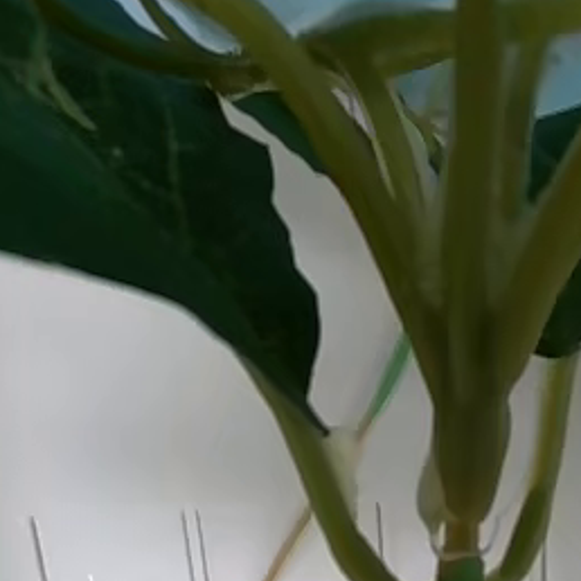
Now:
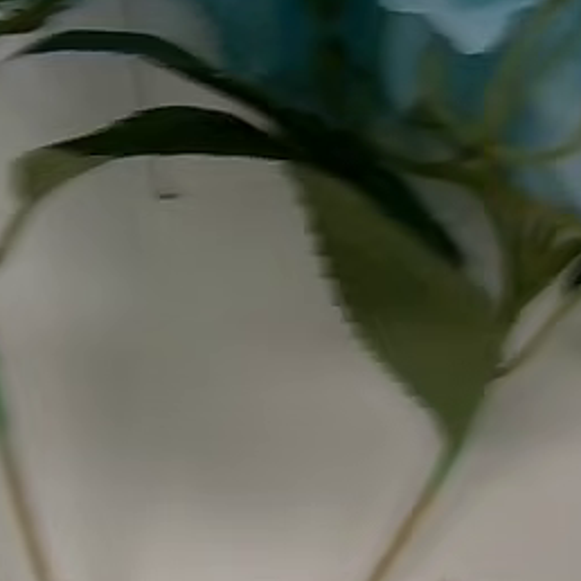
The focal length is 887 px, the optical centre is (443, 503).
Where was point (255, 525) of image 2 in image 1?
[209, 453]
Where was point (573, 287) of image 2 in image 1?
moved
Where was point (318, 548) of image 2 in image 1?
[266, 474]
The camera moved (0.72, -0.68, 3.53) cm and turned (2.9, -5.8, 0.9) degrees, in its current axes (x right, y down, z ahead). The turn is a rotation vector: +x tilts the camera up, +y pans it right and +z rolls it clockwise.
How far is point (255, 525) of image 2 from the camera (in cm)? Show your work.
In image 1: (209, 453)
Lens distortion: small
Corrected for the turn = (209, 453) rotated by (-2.9, 5.8, -0.9) degrees = (303, 501)
Shift in x = 303 - 255 = 48 px
Pixels from centre = 303 - 443 = -140 px
Depth = (focal length * move right - pixels from centre * move ahead) / shift = (887 * 0.72 - (-140) * 3.53) / 48 = (638.64 - (-494.2)) / 48 = 1132.84 / 48 = 23.6 cm
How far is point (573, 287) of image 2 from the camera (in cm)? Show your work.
In image 1: it moved, so can't triangulate
Depth by eye: about 21.4 cm
